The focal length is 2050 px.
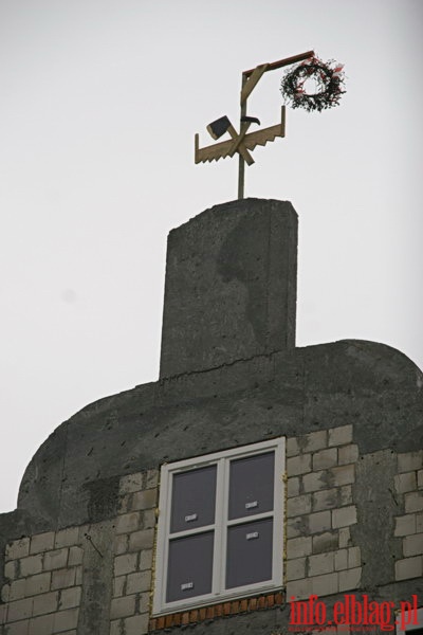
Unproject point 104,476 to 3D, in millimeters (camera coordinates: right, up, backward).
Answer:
(-1024, -1518, -19531)

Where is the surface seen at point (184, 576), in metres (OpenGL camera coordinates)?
(-0.24, -2.32, -18.38)

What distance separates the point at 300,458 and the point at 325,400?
0.65 metres

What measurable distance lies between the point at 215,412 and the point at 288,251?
72.3 inches

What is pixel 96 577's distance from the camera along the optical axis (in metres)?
18.8

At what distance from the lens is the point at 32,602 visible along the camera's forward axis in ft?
62.5

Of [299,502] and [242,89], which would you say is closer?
[299,502]

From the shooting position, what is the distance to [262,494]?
60.5 feet

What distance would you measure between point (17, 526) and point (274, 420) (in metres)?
2.76

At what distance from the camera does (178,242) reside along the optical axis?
2078cm

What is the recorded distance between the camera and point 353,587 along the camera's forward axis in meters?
17.6

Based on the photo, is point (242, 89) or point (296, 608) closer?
point (296, 608)

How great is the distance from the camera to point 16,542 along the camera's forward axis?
19.5 metres

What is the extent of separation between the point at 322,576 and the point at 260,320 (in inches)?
117

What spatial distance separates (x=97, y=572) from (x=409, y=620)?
127 inches

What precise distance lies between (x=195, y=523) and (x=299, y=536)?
1.09 meters

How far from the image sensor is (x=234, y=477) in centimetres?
1870

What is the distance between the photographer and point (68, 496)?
1959 cm

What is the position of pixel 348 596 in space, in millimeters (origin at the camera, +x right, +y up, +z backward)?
(1173, -2386, -17531)

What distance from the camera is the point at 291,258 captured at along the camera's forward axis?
20.0m
